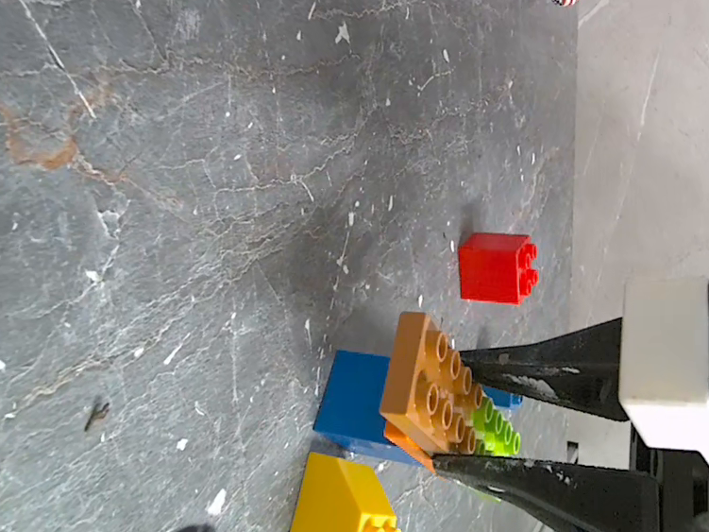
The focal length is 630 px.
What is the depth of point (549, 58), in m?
0.59
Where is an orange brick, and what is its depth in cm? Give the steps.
Location: (431, 394)
Edges: (428, 452), (432, 323)
Apparent size = √((432 − 428)² + (452 − 323)²) = 129 px
Physical size ≈ 4.5 cm
Depth = focal length × physical size ÷ apparent size = 630 × 4.5 ÷ 129 = 22.0 cm
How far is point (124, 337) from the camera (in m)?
0.17
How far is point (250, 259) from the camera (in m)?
0.21
